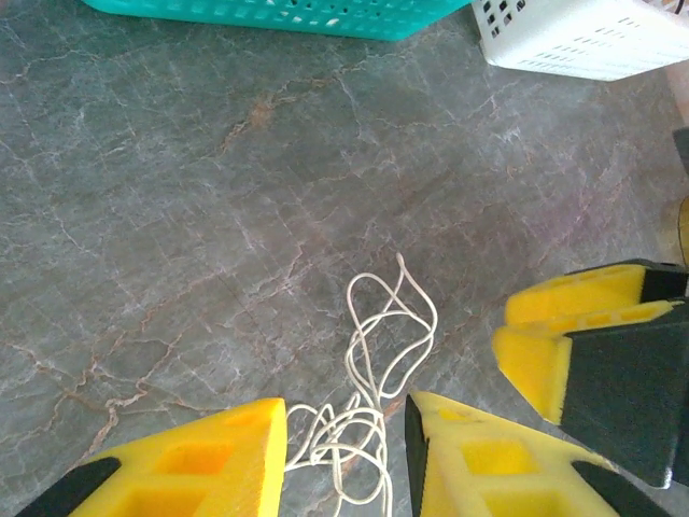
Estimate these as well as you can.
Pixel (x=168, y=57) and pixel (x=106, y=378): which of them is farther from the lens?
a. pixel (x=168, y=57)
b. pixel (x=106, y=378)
a
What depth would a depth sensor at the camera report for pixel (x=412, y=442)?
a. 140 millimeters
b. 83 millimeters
b
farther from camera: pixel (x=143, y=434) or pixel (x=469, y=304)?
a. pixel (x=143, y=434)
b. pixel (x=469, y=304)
b
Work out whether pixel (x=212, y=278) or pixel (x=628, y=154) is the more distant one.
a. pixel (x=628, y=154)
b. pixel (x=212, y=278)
a
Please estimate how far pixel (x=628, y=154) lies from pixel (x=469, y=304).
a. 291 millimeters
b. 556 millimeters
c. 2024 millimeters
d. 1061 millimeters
a
